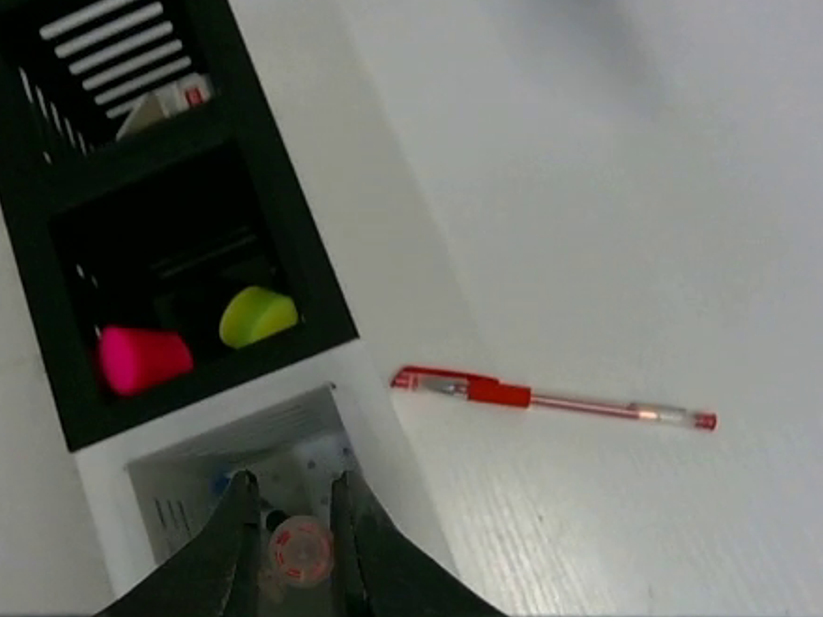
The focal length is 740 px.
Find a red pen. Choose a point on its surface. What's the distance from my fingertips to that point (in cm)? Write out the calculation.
Where the fingertips would meet: pixel (297, 489), depth ≈ 14.9 cm
Red pen: pixel (471, 387), depth ≈ 35.5 cm
Ahead = object depth - fingertip depth = 35.5 - 14.9 = 20.6 cm
Right of the fingertips ≈ 8.0 cm
Down from the fingertips ≈ -1.9 cm
Total distance = √(ahead² + right² + down²) = √(20.6² + 8.0² + (-1.9)²) = 22.2 cm
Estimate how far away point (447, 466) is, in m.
0.356
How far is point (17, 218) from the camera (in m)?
0.272
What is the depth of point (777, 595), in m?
0.324
